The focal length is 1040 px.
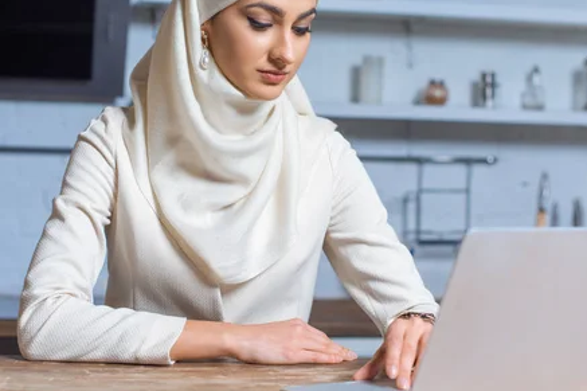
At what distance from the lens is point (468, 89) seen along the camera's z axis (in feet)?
11.9

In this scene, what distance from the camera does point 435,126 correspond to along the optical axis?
3610mm

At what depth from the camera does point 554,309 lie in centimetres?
101

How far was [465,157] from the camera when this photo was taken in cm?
362

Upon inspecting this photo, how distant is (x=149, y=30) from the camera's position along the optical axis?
3387 mm

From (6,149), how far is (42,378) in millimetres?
2228

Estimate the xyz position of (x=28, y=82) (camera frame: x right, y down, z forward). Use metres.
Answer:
(-0.83, -0.35, 3.27)

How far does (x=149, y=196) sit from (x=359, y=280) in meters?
0.37

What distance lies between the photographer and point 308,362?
1.37 m

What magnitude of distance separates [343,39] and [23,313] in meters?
2.26

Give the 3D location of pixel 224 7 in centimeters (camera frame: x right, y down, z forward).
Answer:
(-10, -29, 158)

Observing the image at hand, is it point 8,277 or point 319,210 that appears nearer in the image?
point 319,210

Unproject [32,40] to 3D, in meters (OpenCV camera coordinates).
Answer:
(-0.79, -0.47, 3.15)

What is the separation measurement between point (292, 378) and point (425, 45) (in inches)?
97.7

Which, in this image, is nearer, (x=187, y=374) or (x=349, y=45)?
(x=187, y=374)

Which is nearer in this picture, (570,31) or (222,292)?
(222,292)

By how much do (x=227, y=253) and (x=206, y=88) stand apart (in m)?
0.26

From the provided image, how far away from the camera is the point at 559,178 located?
3.71 metres

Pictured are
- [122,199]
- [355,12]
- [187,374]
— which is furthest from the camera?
[355,12]

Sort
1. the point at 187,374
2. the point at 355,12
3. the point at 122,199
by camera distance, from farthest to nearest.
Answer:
1. the point at 355,12
2. the point at 122,199
3. the point at 187,374

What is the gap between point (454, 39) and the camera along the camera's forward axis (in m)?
3.60

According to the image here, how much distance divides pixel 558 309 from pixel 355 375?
30cm

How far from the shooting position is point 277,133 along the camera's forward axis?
1674 mm
